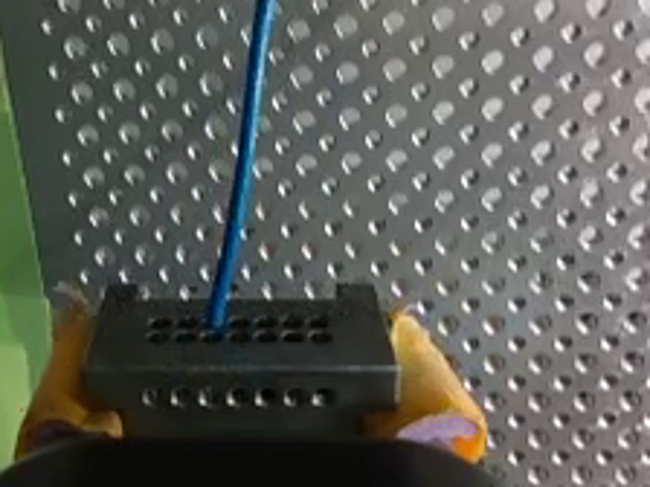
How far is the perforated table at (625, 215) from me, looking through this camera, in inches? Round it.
Maybe 16 in.
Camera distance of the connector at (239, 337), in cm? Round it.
Roughly 12 cm.
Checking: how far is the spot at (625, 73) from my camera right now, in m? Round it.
About 0.38 m from the camera.
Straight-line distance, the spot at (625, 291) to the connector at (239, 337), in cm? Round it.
Around 32 cm.
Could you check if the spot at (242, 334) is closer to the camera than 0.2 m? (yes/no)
Yes
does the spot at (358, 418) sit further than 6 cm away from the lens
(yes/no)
Yes
